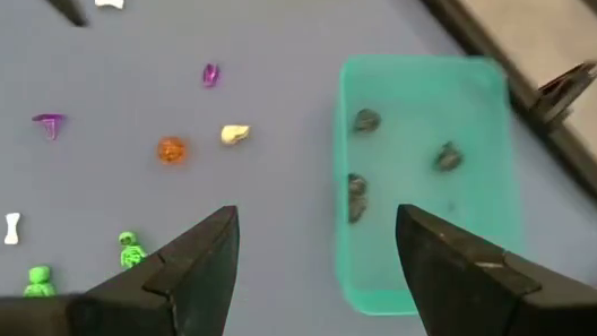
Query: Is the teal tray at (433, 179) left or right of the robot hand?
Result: right
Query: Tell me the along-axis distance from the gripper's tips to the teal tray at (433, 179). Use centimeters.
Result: approximately 20 centimeters
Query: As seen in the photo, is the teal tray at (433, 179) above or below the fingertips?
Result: above
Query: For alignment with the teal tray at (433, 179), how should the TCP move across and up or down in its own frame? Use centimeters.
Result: 12 centimeters right, then 7 centimeters down
